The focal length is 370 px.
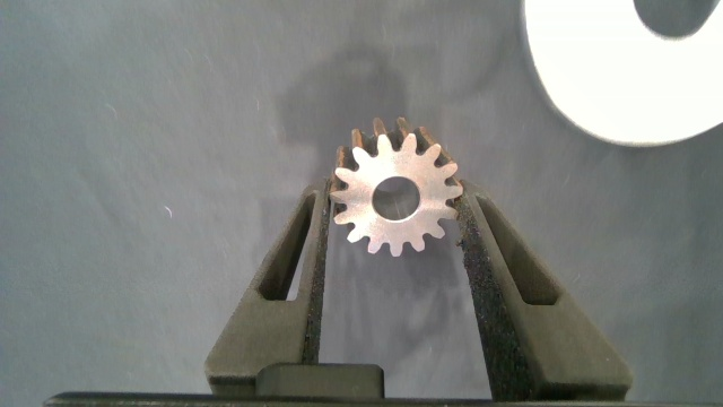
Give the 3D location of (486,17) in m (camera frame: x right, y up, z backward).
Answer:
(0.058, 0.086, -0.168)

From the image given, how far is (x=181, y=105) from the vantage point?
0.171 metres

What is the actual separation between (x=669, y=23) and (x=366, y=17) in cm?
14.4

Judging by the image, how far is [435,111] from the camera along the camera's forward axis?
179 millimetres

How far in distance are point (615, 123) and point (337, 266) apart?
0.516ft

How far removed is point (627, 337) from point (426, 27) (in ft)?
0.722

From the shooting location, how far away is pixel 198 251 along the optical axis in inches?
7.58

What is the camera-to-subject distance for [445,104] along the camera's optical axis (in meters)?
0.178

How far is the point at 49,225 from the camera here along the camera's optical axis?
0.603 ft

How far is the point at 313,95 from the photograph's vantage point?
0.569 ft

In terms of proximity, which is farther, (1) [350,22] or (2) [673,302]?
(2) [673,302]

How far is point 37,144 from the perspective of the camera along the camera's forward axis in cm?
17.2

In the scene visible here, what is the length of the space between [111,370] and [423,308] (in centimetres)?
18.3

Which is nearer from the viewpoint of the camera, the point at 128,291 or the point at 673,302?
the point at 128,291

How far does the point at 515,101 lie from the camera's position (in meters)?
0.180

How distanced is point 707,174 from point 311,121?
0.215 metres

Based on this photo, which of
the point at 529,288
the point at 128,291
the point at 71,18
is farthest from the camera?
the point at 128,291

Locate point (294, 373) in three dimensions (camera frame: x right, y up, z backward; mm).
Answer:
(-11, -28, -61)

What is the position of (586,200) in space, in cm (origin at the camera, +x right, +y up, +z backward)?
(12.3, 0.1, -19.8)

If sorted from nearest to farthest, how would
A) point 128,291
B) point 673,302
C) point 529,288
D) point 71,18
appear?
point 529,288, point 71,18, point 128,291, point 673,302

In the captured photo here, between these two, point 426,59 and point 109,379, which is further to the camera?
point 109,379

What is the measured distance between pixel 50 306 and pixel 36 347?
2.8cm

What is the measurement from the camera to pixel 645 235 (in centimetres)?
20.6
